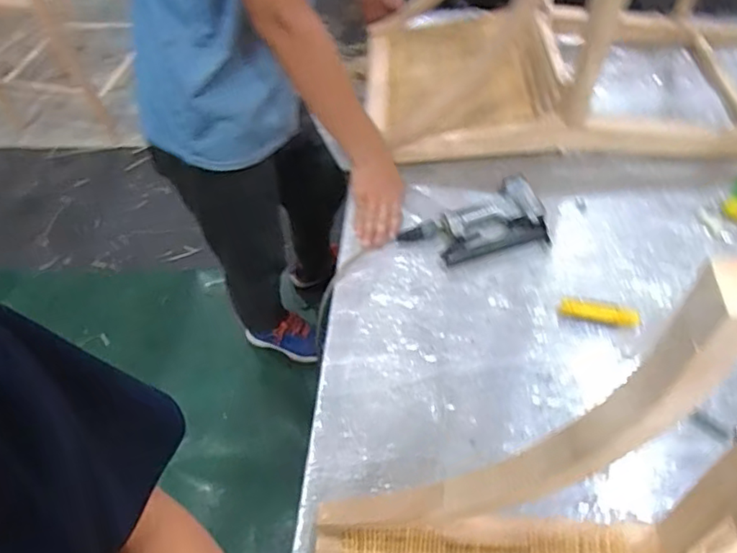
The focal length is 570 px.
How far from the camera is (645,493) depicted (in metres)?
0.71

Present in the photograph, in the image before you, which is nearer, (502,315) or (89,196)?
(502,315)

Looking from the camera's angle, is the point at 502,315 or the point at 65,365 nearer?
the point at 65,365

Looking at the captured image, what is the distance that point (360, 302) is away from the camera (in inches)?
35.70

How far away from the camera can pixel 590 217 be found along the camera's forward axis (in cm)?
97.8

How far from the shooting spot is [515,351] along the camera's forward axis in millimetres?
828

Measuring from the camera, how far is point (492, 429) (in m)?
0.75

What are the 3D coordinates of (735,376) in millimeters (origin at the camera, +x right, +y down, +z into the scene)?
(473, 129, 721)

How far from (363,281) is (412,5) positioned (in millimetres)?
762

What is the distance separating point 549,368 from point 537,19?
2.125ft

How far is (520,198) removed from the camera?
972mm

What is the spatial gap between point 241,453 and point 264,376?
0.23 m

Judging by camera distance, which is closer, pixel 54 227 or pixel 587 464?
pixel 587 464

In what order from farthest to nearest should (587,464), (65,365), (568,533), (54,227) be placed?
(54,227) → (568,533) → (587,464) → (65,365)

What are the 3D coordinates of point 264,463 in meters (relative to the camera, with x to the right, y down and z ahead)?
(-0.283, 0.509, 1.548)

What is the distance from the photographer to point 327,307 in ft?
3.02

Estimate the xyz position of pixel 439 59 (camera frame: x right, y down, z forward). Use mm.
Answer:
(151, -460, 1199)

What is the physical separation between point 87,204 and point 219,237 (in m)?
1.16

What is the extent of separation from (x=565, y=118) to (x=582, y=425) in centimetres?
74.3

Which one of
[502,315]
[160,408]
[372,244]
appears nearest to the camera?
[160,408]

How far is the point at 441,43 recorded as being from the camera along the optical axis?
1.21m

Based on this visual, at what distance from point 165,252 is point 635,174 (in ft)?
5.08

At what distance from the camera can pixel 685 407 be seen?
37.1 centimetres
